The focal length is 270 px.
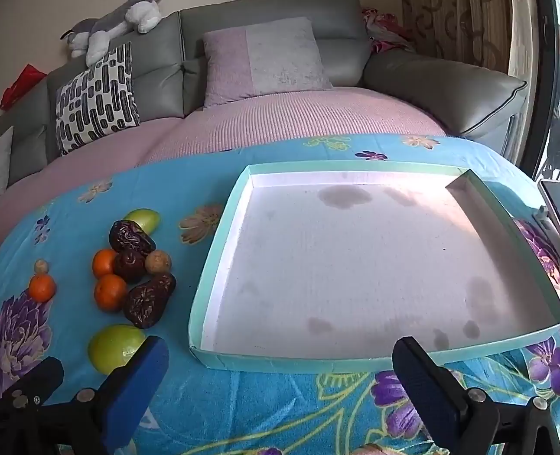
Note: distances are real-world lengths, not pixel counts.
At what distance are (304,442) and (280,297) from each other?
0.109 metres

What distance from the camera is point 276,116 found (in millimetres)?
554

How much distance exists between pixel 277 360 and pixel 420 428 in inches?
3.99

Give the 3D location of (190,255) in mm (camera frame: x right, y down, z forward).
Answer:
(-90, 27, 253)

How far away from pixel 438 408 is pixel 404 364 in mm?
28

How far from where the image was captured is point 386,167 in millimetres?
299

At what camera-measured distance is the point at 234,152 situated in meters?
0.433

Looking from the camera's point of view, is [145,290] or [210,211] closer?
[145,290]

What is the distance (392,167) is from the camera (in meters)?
0.298

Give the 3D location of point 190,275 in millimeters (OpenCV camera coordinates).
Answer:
(-83, 43, 231)

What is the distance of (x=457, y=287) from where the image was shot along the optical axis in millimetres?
183

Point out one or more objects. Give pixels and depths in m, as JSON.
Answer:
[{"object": "empty tray", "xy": [371, 365], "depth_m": 0.135}]

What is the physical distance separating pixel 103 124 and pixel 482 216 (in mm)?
1075

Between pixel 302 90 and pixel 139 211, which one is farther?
pixel 302 90

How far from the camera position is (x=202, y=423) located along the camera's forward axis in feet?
0.418

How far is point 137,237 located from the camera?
0.814ft

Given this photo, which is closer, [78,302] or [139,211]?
[78,302]

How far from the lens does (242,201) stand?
28.9 cm
